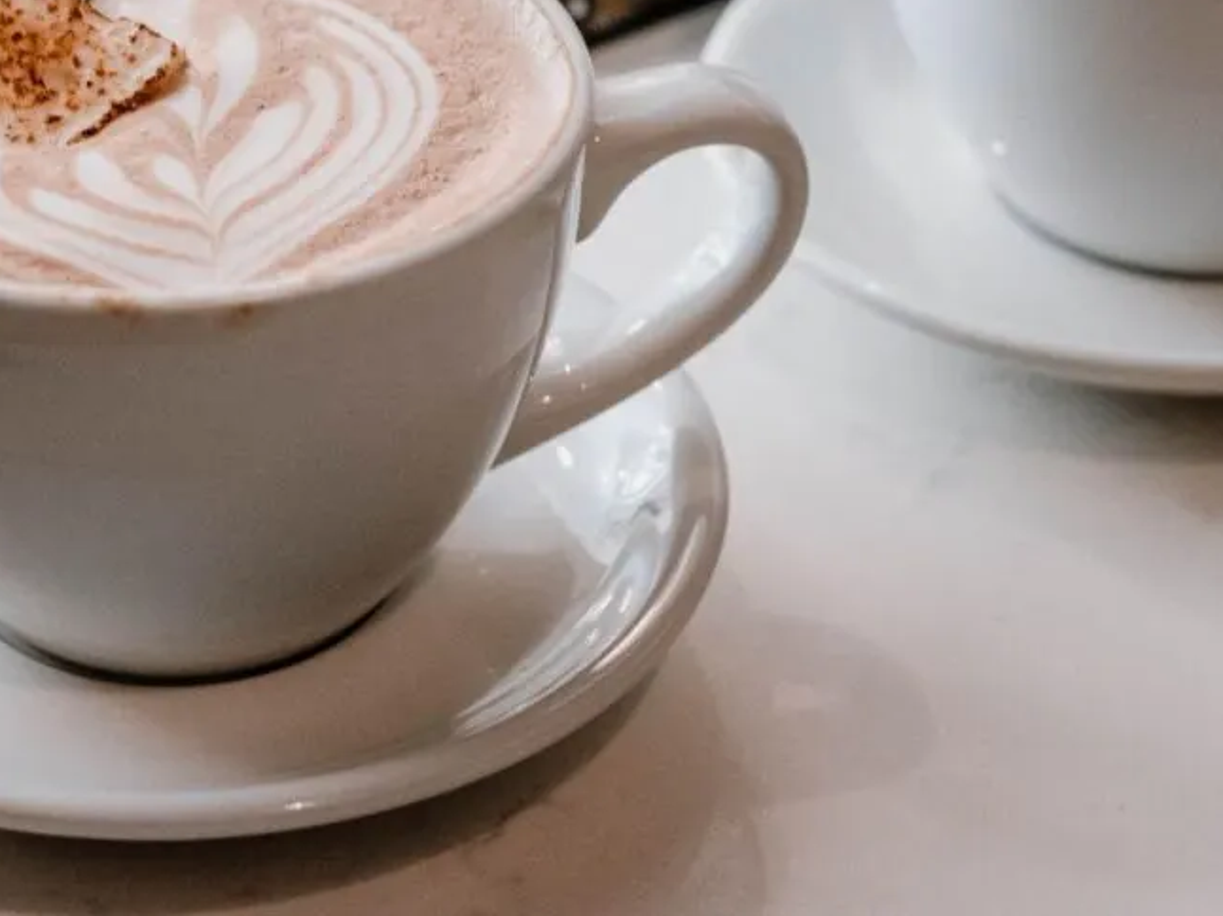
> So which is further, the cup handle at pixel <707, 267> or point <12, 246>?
cup handle at pixel <707, 267>
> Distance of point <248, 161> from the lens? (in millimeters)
390
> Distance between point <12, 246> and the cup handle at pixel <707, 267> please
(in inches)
3.9
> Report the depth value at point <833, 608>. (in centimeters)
43.0
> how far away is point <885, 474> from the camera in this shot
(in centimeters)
45.5
